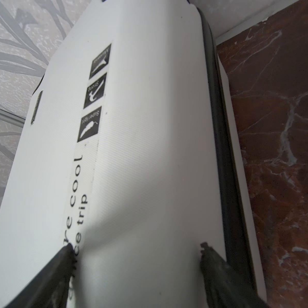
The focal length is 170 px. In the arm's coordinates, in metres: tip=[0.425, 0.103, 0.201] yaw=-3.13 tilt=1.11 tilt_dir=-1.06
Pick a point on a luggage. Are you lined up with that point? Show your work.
Luggage: pixel (148, 159)
Where the gripper would land, going straight down: (132, 254)
Gap right in the image ≈ 0.020 m
Gap up in the image ≈ 0.044 m
Image right, in the arm's axes = (cos(yaw), sin(yaw)) = (cos(-3.13), sin(-3.13)) = (-1.000, -0.012)
Image up, in the arm's axes = (-sin(yaw), cos(yaw)) = (0.012, -1.000)
Move = gap right × image right + gap up × image up = 0.020 × (-1.000, -0.012) + 0.044 × (0.012, -1.000) = (-0.019, -0.044) m
New position = tip + move = (0.425, 0.103) + (-0.019, -0.044) = (0.406, 0.059) m
Distance to move = √((-0.019)² + (-0.044)²) = 0.048 m
Lined up (within 0.02 m)? 0.048 ≥ 0.02, so no
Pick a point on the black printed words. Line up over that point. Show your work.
Black printed words: pixel (78, 187)
Where the gripper would land, going straight down: (132, 254)
Gap right in the image ≈ -0.028 m
Gap up in the image ≈ 0.036 m
Image right, in the arm's axes = (cos(yaw), sin(yaw)) = (cos(-3.13), sin(-3.13)) = (-1.000, -0.012)
Image up, in the arm's axes = (-sin(yaw), cos(yaw)) = (0.012, -1.000)
Move = gap right × image right + gap up × image up = -0.028 × (-1.000, -0.012) + 0.036 × (0.012, -1.000) = (0.028, -0.036) m
New position = tip + move = (0.425, 0.103) + (0.028, -0.036) = (0.453, 0.067) m
Distance to move = √(0.028² + (-0.036)²) = 0.046 m
Lined up before moving (within 0.02 m)? 0.046 ≥ 0.02, so no
